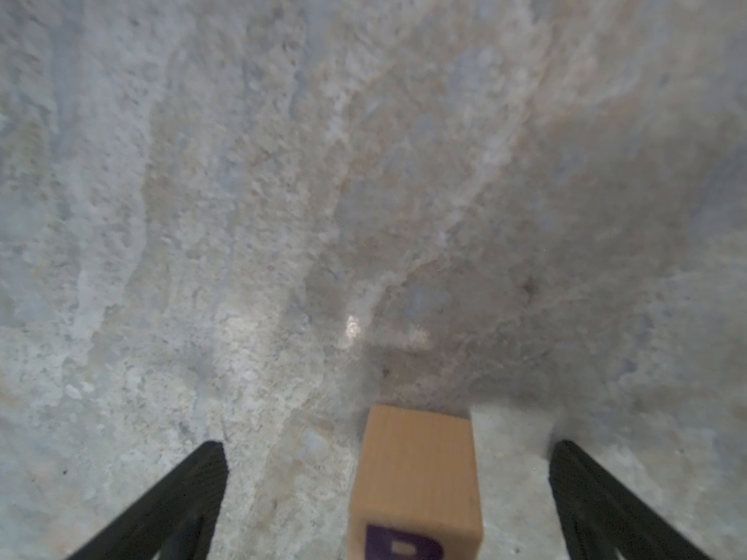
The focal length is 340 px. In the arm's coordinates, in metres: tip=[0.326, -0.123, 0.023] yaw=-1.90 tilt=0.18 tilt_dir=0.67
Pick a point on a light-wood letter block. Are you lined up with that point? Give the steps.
Light-wood letter block: at (416, 473)
Spot straight below the gripper: (390, 453)
Offset right in the picture ~ 0.008 m
Offset up in the picture ~ 0.007 m (measured in the arm's xy plane; from this camera angle, the point appears below the landing spot)
Picture right, in the arm's axes = (cos(yaw), sin(yaw)) = (cos(-1.90), sin(-1.90)) = (-0.323, -0.946)
Picture up, in the arm's axes = (-sin(yaw), cos(yaw)) = (0.946, -0.323)
Move = offset right * picture right + offset up * picture up = 0.008 * (-0.323, -0.946) + 0.007 * (0.946, -0.323) = (0.004, -0.010) m
Goal = tip + move = (0.326, -0.123) + (0.004, -0.010) = (0.330, -0.133) m
Length of the move = sqrt(0.004**2 + (-0.010)**2) = 0.011 m
Lined up (within 0.02 m)? 0.011 < 0.02, so yes
